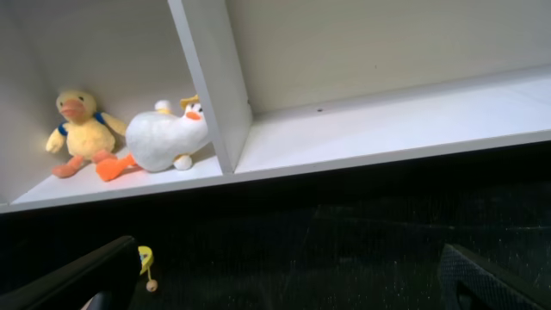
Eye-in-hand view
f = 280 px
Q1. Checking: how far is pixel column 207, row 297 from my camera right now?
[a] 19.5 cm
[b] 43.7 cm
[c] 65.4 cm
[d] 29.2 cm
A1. [d] 29.2 cm

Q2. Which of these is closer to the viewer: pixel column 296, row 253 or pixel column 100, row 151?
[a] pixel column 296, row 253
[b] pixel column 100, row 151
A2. [a] pixel column 296, row 253

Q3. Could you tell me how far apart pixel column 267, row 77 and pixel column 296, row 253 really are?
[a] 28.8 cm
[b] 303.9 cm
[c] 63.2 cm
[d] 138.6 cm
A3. [a] 28.8 cm

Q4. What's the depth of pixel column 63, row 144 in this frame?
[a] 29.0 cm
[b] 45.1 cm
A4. [b] 45.1 cm

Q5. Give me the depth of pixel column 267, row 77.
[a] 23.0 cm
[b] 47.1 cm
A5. [b] 47.1 cm

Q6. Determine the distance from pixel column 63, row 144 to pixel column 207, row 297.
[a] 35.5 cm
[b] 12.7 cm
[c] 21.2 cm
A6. [a] 35.5 cm

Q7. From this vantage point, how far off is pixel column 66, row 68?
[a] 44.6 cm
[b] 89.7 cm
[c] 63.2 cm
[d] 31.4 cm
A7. [a] 44.6 cm

